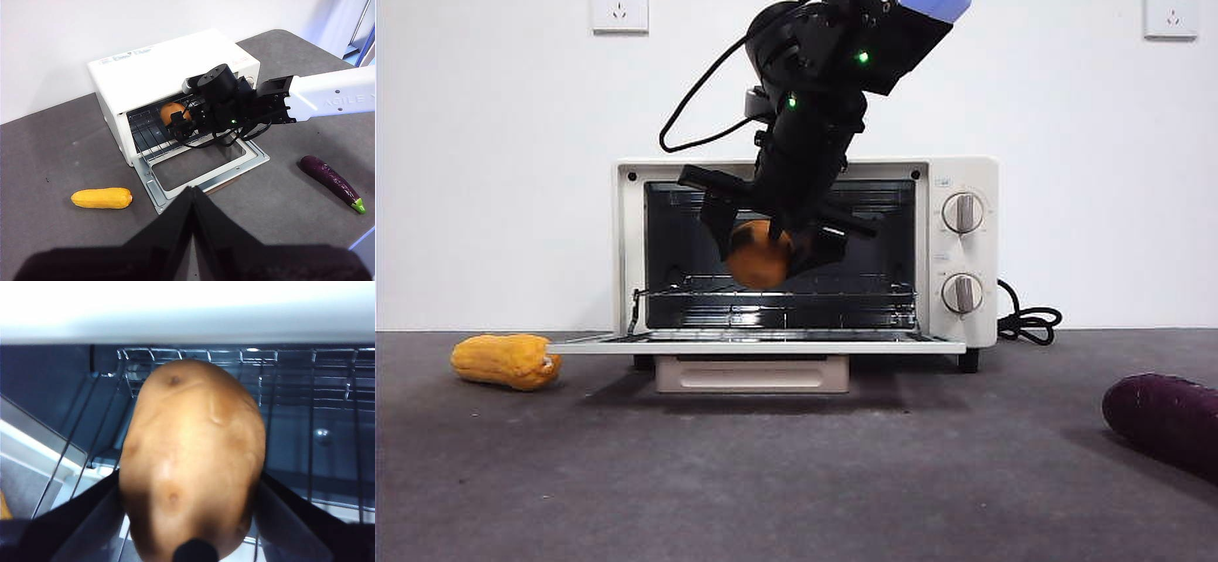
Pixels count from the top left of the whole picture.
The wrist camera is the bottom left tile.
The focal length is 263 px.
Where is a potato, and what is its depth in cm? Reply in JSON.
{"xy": [191, 457], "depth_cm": 8.3}
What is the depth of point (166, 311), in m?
0.053
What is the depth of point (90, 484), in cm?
21.4
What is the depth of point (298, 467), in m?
0.184
